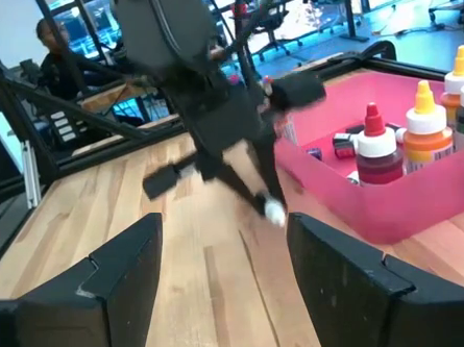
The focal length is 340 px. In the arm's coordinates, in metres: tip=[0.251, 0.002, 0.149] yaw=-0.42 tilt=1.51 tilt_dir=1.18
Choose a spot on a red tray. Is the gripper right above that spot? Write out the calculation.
Red tray: pixel (390, 211)
Spot straight below the gripper: below the image
Offset right in the image ≈ 0.102 m
Offset up in the image ≈ 0.143 m
Image right, in the arm's axes = (cos(yaw), sin(yaw)) = (cos(-0.42), sin(-0.42)) = (0.913, -0.408)
Image up, in the arm's axes = (-sin(yaw), cos(yaw)) = (0.408, 0.913)
Move = offset right × image right + offset up × image up = 0.102 × (0.913, -0.408) + 0.143 × (0.408, 0.913) = (0.151, 0.089) m
Target = tip + move = (0.251, 0.002) + (0.151, 0.089) = (0.402, 0.091) m
Length of the move = √(0.151² + 0.089²) = 0.175 m
Lined up (within 0.02 m)? 0.175 ≥ 0.02, so no
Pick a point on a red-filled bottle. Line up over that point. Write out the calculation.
Red-filled bottle: pixel (379, 153)
Spot straight below the gripper: below the image
Offset right in the image ≈ 0.111 m
Offset up in the image ≈ 0.167 m
Image right, in the arm's axes = (cos(yaw), sin(yaw)) = (cos(-0.42), sin(-0.42)) = (0.913, -0.408)
Image up, in the arm's axes = (-sin(yaw), cos(yaw)) = (0.408, 0.913)
Move = offset right × image right + offset up × image up = 0.111 × (0.913, -0.408) + 0.167 × (0.408, 0.913) = (0.169, 0.107) m
Target = tip + move = (0.251, 0.002) + (0.169, 0.107) = (0.420, 0.109) m
Length of the move = √(0.169² + 0.107²) = 0.200 m
Lined up already (within 0.02 m)? 0.200 ≥ 0.02, so no
